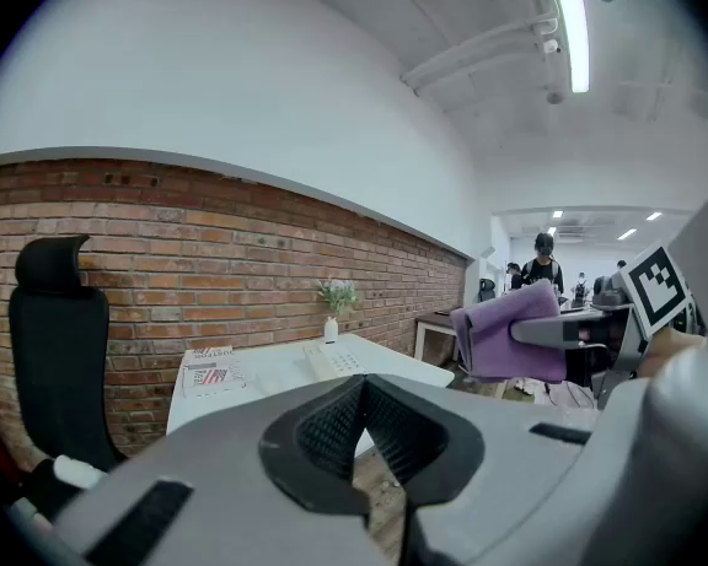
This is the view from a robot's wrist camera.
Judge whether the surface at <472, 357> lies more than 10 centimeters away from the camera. yes
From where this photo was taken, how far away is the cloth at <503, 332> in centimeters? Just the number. 17.1
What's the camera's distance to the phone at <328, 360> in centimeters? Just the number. 57.4
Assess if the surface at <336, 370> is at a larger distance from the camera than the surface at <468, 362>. yes
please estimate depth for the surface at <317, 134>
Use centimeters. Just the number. 67.7
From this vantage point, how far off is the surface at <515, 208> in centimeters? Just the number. 194.9
